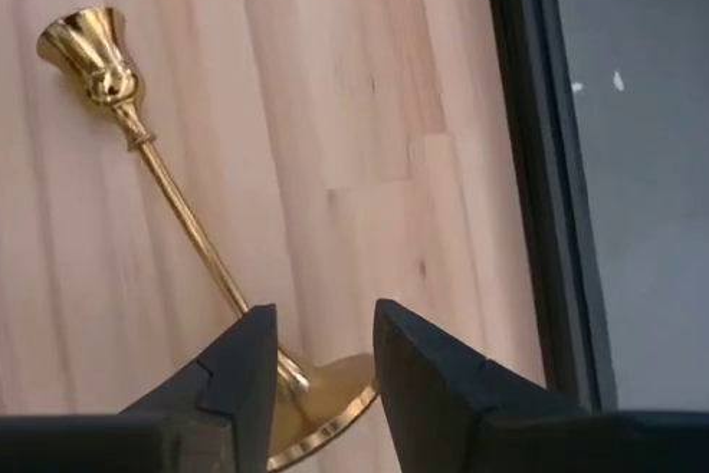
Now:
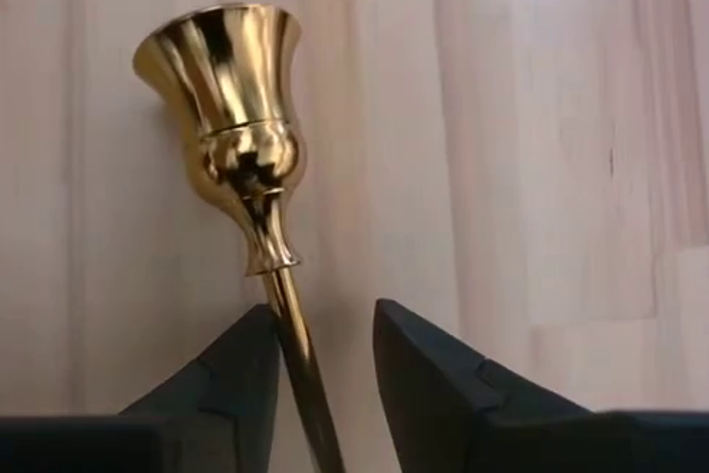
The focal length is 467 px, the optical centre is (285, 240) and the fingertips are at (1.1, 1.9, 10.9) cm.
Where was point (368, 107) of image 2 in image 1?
[207, 66]
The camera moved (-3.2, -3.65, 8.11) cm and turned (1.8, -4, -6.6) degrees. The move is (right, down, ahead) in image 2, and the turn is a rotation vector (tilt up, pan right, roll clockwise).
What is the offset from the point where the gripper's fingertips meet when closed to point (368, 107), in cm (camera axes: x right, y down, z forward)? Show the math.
In image 1: (207, 66)
Lens distortion: small
Corrected for the turn = (207, 66) rotated by (-1.8, 4, 6.6) degrees = (260, 78)
Disparity in x = 260 − 368 = -108 px
Pixels from centre = 260 − 285 = -25 px
Depth = (focal length × move right − pixels from centre × move ahead) / disparity = (467 × (-3.2) − (-25) × 8.11) / (-108) = (-1494.4 − (-202.75)) / (-108) = -1291.65 / (-108) = 12.0 cm
Right of the camera = (x − centre x) × depth / focal length = (368 − 285) × 12.0 / 467 = 2.1 cm
Down from the camera = (y − centre y) × depth / focal length = (107 − 240) × 12.0 / 467 = -3.4 cm
Offset = (right, down, depth) − fingertips = (2.1, -3.4, 12.0) − (1.1, 1.9, 10.9) = (1.0, -5.3, 1.1) cm
Between the fingers? no
